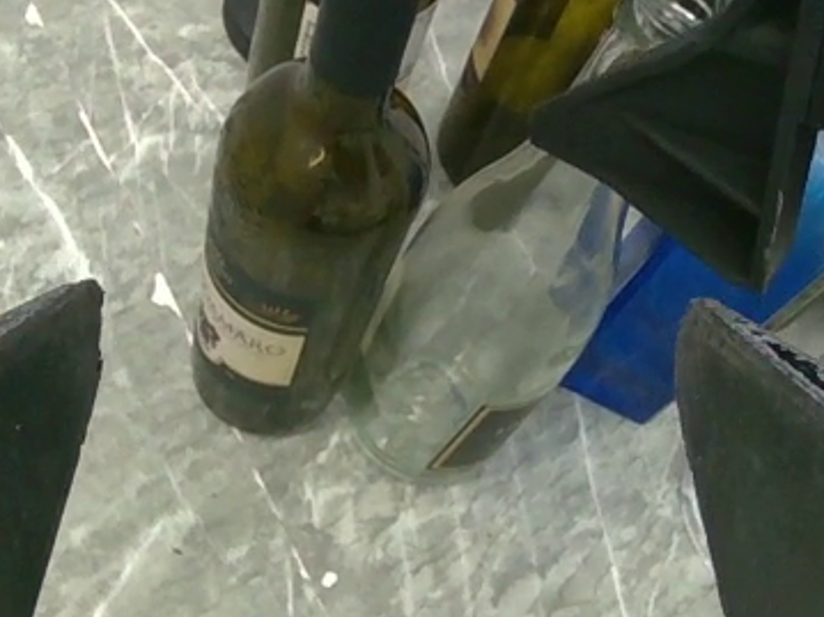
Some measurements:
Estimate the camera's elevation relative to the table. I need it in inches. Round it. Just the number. 18
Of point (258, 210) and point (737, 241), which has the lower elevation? point (258, 210)
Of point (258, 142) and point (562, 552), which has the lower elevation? point (562, 552)
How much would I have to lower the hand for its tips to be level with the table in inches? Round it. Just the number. 13
